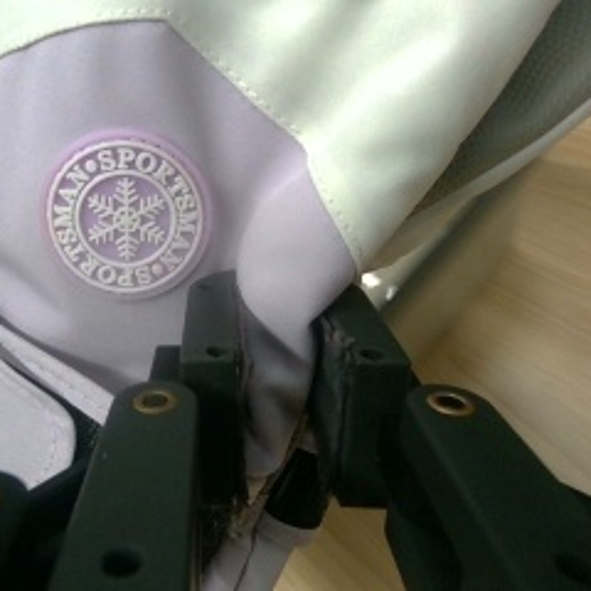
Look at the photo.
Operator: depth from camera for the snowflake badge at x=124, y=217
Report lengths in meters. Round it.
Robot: 0.09 meters or so.
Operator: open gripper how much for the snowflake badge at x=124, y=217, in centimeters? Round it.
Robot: Close to 3 centimeters.
